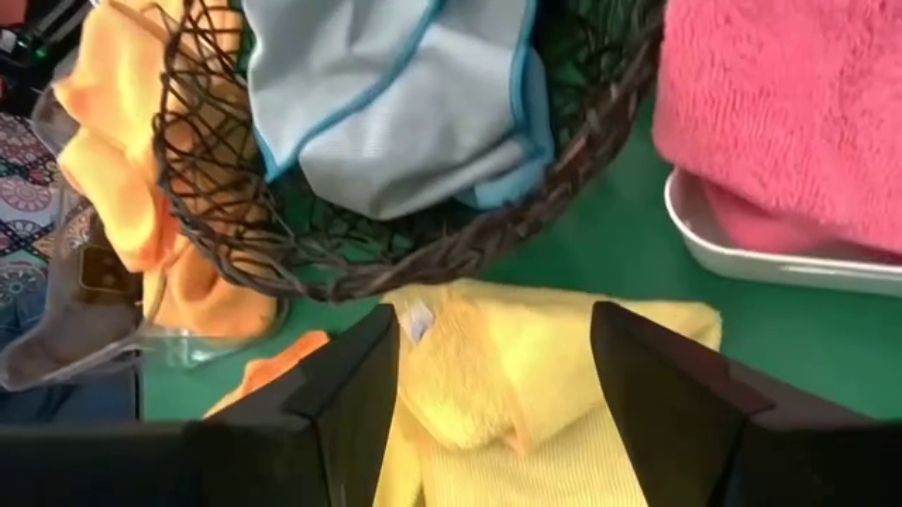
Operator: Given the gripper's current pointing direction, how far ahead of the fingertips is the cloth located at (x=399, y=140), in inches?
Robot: 6.0
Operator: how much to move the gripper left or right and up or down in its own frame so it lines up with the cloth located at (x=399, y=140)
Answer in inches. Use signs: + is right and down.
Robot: [-1.5, -1.1]
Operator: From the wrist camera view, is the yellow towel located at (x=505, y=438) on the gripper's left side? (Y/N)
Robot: N
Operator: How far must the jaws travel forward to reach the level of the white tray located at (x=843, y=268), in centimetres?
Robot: 4.1
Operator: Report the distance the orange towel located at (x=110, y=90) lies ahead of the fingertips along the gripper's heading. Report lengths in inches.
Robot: 9.2
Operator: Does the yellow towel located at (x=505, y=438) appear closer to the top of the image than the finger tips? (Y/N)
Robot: N
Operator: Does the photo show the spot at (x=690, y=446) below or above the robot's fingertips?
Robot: below
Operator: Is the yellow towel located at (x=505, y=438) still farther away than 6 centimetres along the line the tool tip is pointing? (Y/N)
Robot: Y
